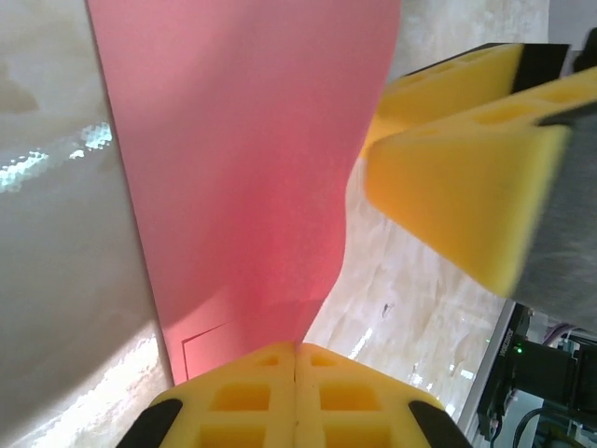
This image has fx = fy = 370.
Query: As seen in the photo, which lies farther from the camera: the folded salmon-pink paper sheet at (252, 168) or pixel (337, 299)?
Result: Pixel (337, 299).
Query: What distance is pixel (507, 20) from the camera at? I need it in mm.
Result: About 310 mm.
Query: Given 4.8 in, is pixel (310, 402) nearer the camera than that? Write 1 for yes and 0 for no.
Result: 1
